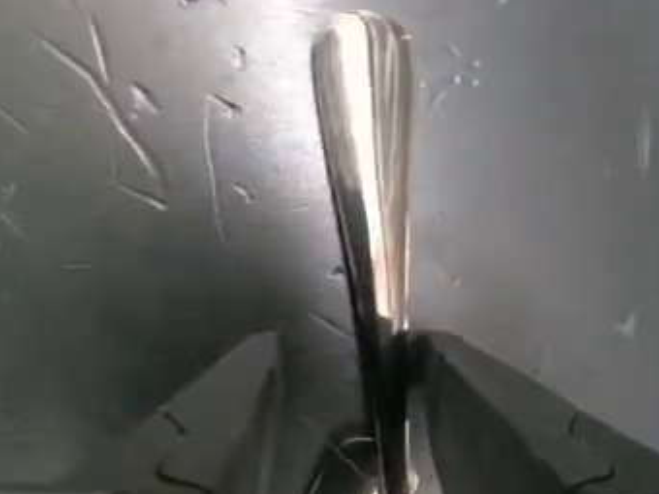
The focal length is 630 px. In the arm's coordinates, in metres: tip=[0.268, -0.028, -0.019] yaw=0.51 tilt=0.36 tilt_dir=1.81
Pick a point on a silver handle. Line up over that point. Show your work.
Silver handle: at (363, 132)
Where the gripper would land: (348, 361)
Gap right in the picture ≈ 0.000 m
Gap up in the picture ≈ 0.037 m
Picture right, in the arm's axes = (cos(yaw), sin(yaw)) = (cos(0.51), sin(0.51)) = (0.873, 0.488)
Picture up, in the arm's axes = (-sin(yaw), cos(yaw)) = (-0.488, 0.873)
Move = gap right × picture right + gap up × picture up = 0.000 × (0.873, 0.488) + 0.037 × (-0.488, 0.873) = (-0.018, 0.032) m
Target = tip + move = (0.268, -0.028) + (-0.018, 0.032) = (0.250, 0.004) m
Length of the move = √((-0.018)² + 0.032²) = 0.037 m
Already lined up (within 0.02 m)? 0.037 ≥ 0.02, so no
